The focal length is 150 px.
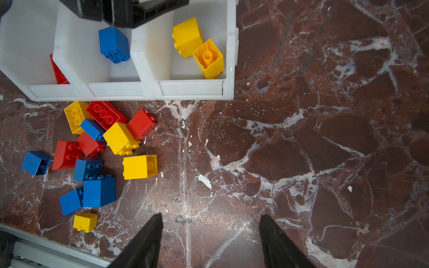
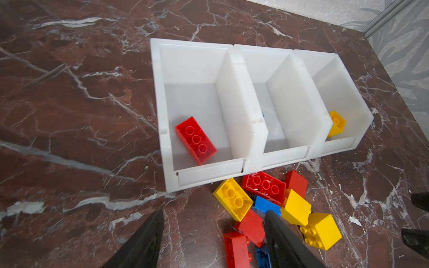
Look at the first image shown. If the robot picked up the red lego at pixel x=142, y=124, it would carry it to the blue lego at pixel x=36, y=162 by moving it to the left in the frame.
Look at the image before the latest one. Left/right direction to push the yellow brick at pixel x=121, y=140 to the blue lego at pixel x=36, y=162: left.
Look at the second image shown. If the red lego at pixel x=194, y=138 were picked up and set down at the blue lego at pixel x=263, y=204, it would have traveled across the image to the right.
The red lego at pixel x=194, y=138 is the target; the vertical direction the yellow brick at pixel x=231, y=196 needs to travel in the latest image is up.
